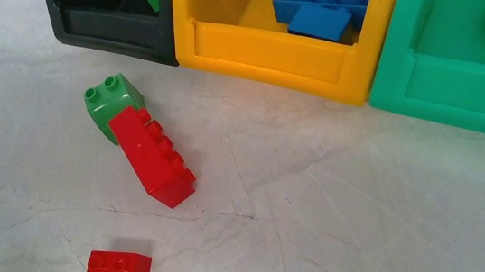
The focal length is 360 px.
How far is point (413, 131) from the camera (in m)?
0.198
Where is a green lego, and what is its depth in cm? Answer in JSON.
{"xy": [116, 94], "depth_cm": 23.9}
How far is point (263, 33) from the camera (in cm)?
19.5
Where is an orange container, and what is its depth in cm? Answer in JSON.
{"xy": [228, 30], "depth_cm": 20.4}
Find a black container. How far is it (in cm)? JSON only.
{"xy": [79, 5], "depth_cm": 27.9}
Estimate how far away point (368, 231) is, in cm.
18.7
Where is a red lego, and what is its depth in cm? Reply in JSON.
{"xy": [162, 172], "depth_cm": 20.2}
